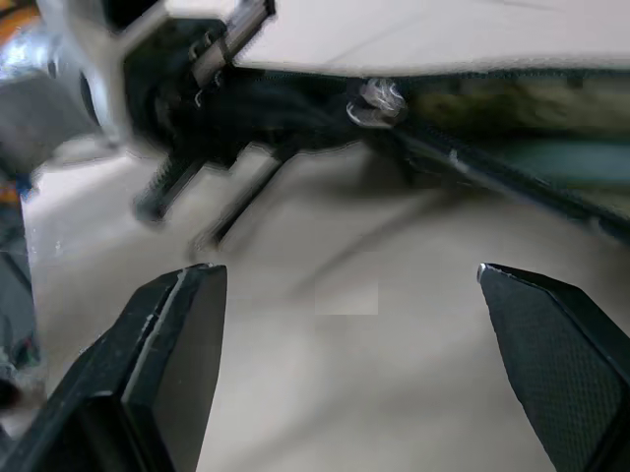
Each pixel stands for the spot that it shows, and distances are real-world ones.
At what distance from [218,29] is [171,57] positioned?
2.3cm

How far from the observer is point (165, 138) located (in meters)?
0.165

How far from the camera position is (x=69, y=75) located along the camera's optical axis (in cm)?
16.7

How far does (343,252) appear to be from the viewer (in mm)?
177

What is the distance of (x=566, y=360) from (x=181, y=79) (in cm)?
15.5

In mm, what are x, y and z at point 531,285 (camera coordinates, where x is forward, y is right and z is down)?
(79, 45, 10)

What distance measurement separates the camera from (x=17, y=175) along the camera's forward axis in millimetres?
207

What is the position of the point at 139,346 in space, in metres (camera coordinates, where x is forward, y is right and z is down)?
(0.061, -0.027, 0.018)

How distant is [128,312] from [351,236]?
0.124 meters

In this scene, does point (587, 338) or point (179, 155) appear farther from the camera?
point (179, 155)

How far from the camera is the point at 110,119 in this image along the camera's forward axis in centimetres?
15.4

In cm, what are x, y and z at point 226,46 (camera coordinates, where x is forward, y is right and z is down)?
(16.3, -3.5, -8.0)

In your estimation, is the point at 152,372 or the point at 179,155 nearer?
the point at 152,372

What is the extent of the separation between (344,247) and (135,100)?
4.20 inches

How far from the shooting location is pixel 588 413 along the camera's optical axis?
6.3 centimetres

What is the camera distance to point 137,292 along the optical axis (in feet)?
0.249

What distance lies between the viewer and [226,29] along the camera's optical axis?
0.527 feet

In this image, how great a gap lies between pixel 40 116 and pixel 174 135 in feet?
0.259

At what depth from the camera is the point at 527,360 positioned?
81 millimetres

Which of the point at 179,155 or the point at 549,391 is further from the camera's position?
the point at 179,155
